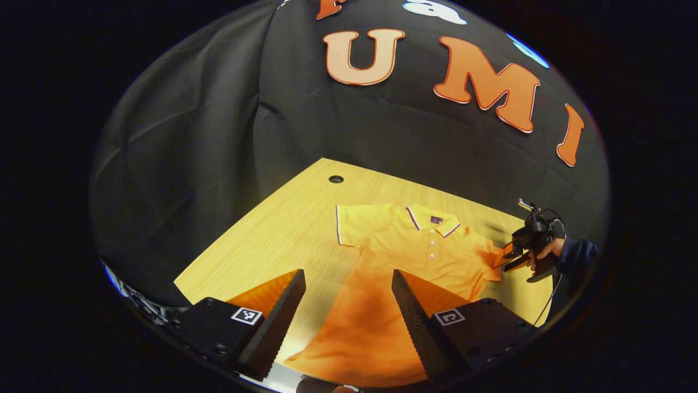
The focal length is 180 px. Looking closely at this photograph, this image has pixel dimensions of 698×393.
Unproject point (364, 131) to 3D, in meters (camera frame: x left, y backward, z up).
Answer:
(-0.047, -0.466, 0.223)

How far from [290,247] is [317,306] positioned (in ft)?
0.488

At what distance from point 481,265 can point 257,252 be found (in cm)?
51.4

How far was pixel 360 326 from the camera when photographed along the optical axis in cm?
20.1

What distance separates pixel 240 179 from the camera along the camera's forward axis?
57.1cm

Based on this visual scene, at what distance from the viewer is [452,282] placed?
0.875 feet

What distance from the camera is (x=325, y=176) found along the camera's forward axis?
541mm

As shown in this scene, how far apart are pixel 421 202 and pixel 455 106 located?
32.1cm

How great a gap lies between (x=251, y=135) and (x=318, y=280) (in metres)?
0.597

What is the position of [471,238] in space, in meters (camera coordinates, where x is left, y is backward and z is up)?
(-0.340, -0.381, -0.122)

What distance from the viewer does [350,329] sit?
0.644ft

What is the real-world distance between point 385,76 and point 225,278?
63.5 cm

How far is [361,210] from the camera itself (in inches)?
17.39

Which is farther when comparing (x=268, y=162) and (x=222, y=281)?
(x=268, y=162)

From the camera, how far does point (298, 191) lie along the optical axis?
1.605 feet

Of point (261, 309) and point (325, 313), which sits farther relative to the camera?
point (325, 313)

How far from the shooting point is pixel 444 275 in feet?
0.926

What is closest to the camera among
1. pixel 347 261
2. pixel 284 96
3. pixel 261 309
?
pixel 261 309

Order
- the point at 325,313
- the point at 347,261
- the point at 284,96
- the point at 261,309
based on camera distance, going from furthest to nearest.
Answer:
the point at 284,96 → the point at 347,261 → the point at 325,313 → the point at 261,309

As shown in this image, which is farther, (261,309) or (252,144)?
(252,144)

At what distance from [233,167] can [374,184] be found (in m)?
0.500

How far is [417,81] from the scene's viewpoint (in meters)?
0.315

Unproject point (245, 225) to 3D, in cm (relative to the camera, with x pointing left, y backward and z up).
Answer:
(24.9, -36.5, -7.0)
